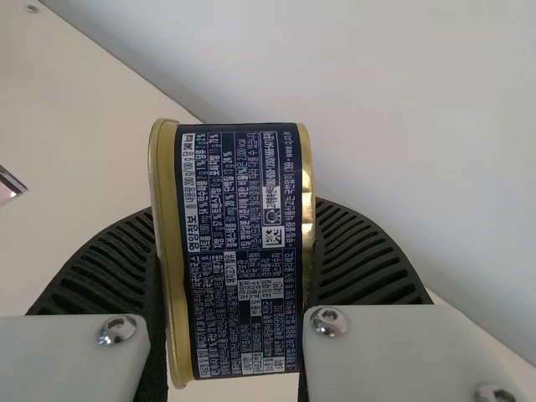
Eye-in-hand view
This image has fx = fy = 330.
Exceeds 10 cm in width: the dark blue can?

no

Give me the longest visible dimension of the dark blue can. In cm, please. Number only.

7.4

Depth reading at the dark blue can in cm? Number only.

9.1

